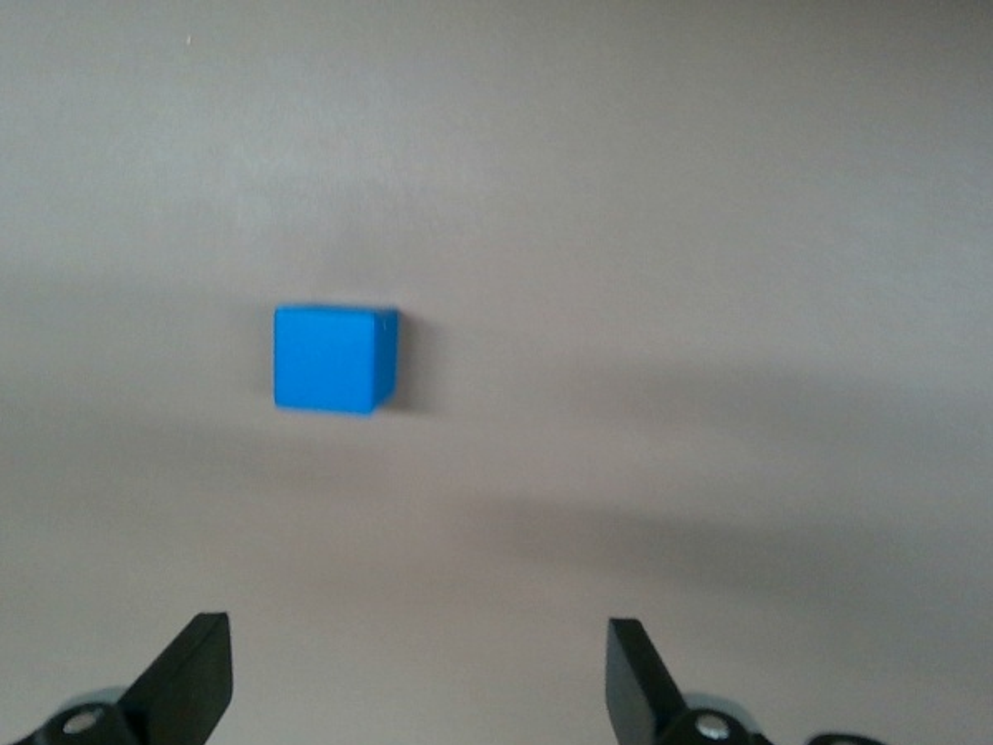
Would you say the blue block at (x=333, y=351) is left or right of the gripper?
left
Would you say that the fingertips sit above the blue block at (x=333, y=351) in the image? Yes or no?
No.
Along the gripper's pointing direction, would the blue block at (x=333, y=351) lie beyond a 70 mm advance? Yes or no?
Yes.
